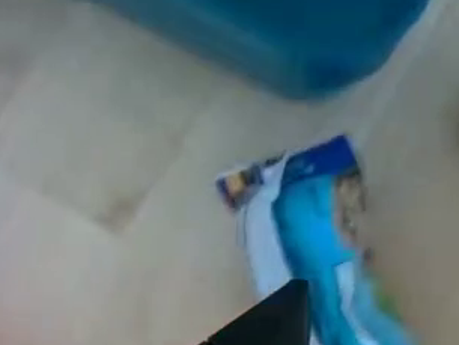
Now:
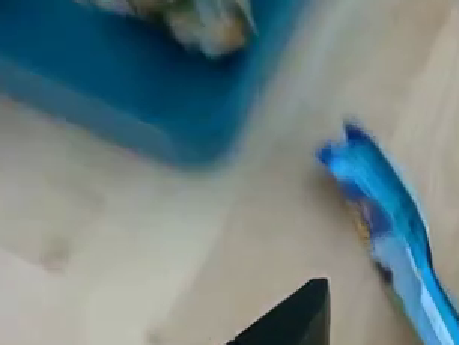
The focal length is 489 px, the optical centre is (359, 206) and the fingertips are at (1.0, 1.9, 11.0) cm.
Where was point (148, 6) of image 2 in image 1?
out of view
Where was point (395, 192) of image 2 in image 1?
out of view
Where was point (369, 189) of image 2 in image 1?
out of view
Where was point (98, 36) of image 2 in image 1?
out of view
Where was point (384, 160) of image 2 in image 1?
out of view
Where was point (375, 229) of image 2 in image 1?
out of view
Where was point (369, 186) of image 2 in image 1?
out of view
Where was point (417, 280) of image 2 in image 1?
out of view
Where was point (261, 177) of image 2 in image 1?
[397, 108]
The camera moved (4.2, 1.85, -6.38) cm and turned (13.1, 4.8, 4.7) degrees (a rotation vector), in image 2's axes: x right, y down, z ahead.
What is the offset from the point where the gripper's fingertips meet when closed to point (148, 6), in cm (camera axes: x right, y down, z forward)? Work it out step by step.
Match in image 1: out of view, so can't triangulate
Depth ≈ 18.9 cm
Right of the camera = (x - centre x) · depth / focal length = (148 - 359) · 18.9 / 489 = -8.2 cm
Down from the camera = (y - centre y) · depth / focal length = (6 - 206) · 18.9 / 489 = -7.7 cm
From the fingertips = (right, down, depth) - fingertips = (-8.2, -7.7, 18.9) - (1.0, 1.9, 11.0) = (-9.2, -9.6, 7.9) cm
Would closing now pinch that exact spot? no
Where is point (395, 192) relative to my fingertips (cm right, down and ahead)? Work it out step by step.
Match in image 1: out of view, so can't triangulate
Depth ≈ 20.2 cm
Right of the camera = (x - centre x) · depth / focal length = (395 - 359) · 20.2 / 489 = 1.5 cm
Down from the camera = (y - centre y) · depth / focal length = (192 - 206) · 20.2 / 489 = -0.6 cm
From the fingertips = (right, down, depth) - fingertips = (1.5, -0.6, 20.2) - (1.0, 1.9, 11.0) = (0.5, -2.5, 9.2) cm
Would closing now pinch that exact spot? no
